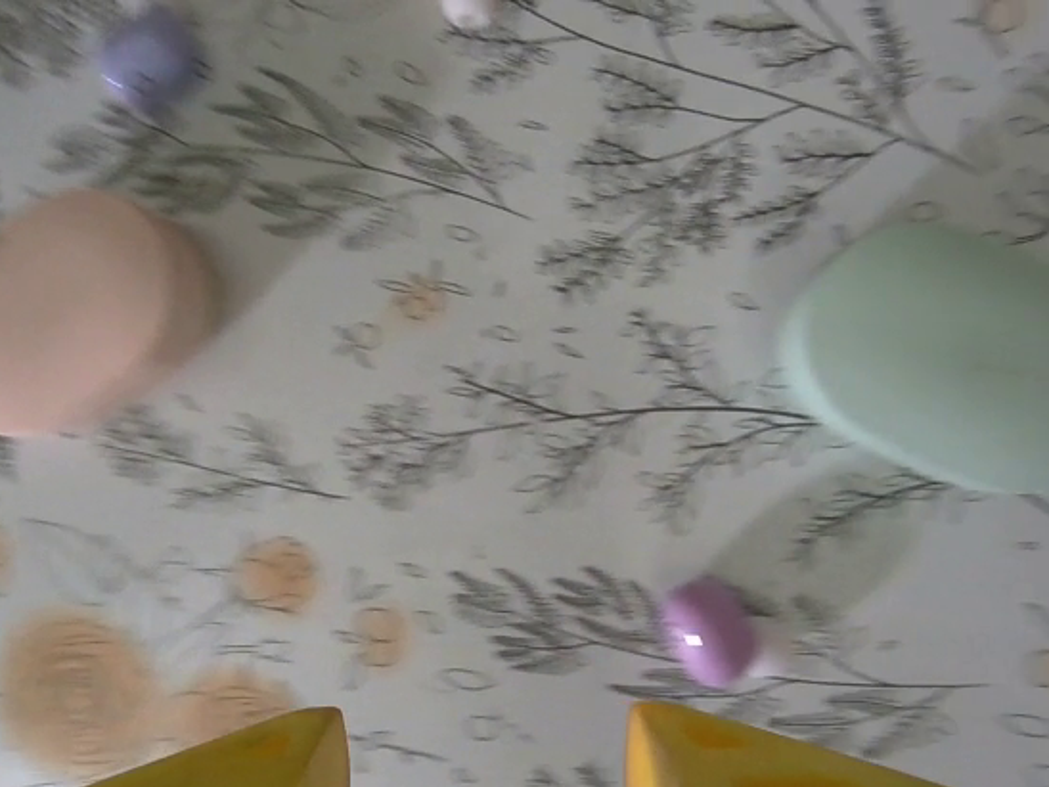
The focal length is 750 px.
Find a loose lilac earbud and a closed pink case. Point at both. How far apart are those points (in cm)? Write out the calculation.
Loose lilac earbud: at (707, 629), depth ≈ 14.9 cm
Closed pink case: at (62, 309), depth ≈ 14.5 cm
Difference across the image ≈ 14.2 cm
Depth difference = 14.9 − 14.5 = 0.4 cm
Straight-line distance = √(difference across the image² + depth difference²) = √(14.2² + 0.4²) = 14.2 cm
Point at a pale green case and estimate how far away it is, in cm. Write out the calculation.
Location: (961, 353)
Opposite edges: (931, 223), (931, 477)
Size in the image = 477 − 223 = 254 px
True size ≈ 4.5 cm
Depth = focal length × true size / size in the image = 750 × 4.5 / 254 = 13.3 cm
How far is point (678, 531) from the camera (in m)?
0.159
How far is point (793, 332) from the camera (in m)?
0.140
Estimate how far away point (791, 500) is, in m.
0.157
